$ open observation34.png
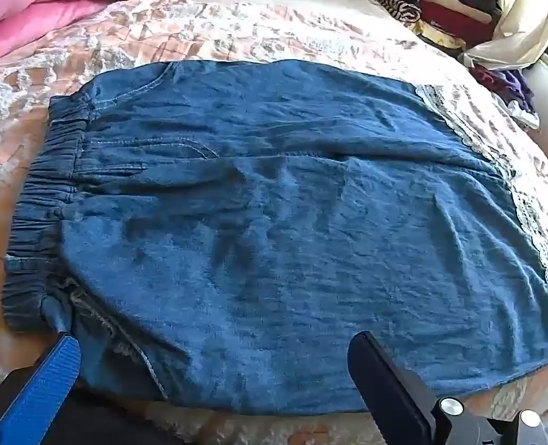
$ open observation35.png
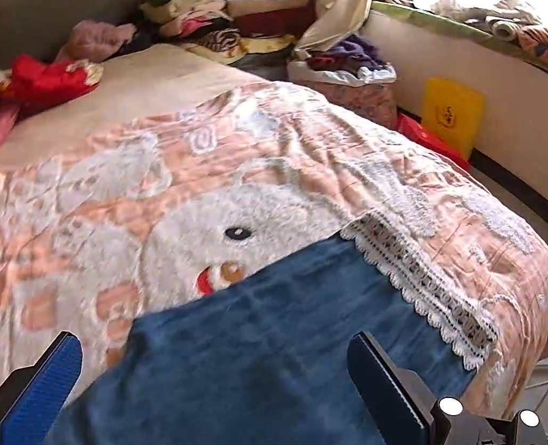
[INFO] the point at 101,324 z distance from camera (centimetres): 27.2
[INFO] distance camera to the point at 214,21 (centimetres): 145.1
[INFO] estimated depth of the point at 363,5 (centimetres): 136.6
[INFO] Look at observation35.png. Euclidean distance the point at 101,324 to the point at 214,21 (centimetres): 163.7
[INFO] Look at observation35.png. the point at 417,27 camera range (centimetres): 141.1
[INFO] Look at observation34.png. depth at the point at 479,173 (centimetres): 30.7
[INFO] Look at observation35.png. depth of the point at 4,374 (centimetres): 21.2
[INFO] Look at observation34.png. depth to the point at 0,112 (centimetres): 24.4
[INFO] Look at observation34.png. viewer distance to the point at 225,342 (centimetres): 16.1
